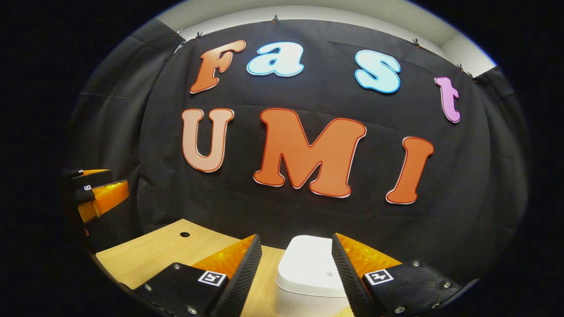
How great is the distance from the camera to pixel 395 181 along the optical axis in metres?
0.449

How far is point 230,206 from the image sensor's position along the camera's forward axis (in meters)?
0.624

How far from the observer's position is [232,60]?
0.562 meters

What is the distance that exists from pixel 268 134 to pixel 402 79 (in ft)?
1.952

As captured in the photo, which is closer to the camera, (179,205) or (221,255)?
(221,255)

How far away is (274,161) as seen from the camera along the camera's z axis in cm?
54.5

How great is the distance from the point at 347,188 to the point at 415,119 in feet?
1.305

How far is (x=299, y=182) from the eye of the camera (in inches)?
20.99

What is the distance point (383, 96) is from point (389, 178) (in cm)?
33.4

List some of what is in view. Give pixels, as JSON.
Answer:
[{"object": "white desktop bin", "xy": [309, 276]}, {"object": "light wooden table", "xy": [149, 253]}]

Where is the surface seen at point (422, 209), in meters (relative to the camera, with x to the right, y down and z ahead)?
(0.558, 0.223, 0.415)

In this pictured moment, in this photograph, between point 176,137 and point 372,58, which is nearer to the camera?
point 372,58

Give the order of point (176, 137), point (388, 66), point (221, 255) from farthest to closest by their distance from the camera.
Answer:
1. point (176, 137)
2. point (388, 66)
3. point (221, 255)

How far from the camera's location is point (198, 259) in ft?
1.430

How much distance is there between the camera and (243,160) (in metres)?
0.579

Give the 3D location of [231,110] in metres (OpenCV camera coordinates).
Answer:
(-0.195, -0.208, 0.564)

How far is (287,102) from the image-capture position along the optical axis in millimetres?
519

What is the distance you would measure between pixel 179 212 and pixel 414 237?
121.3 cm
